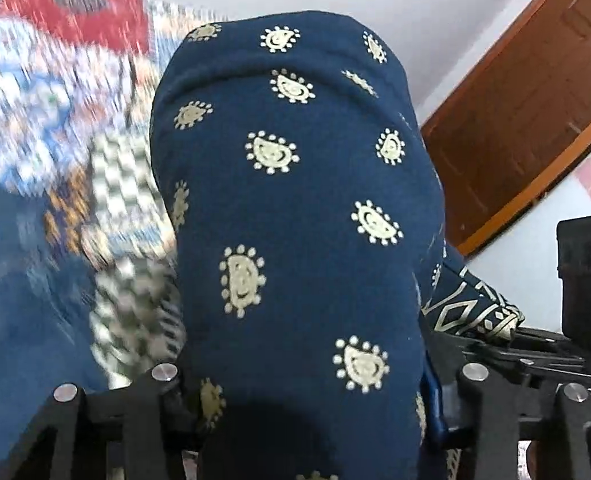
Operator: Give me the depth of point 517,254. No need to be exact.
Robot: 114 cm.
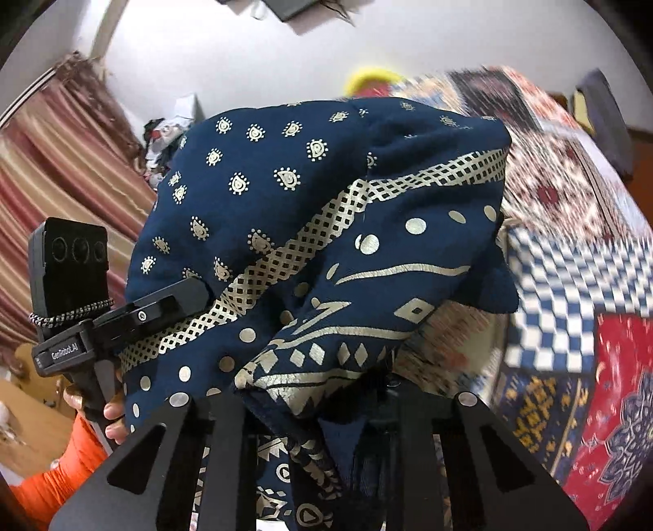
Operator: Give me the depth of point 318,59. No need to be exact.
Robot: 91 cm.
